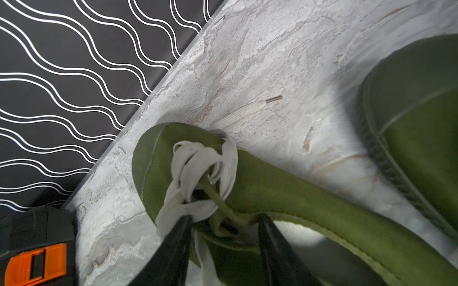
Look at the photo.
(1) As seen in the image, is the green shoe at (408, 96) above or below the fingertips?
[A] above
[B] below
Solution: [A]
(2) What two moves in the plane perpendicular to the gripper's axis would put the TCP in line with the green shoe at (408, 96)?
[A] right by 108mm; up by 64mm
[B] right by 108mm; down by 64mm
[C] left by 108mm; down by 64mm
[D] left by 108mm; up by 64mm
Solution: [A]
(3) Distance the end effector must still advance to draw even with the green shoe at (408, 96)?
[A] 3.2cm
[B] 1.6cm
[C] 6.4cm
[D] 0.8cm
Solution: [A]
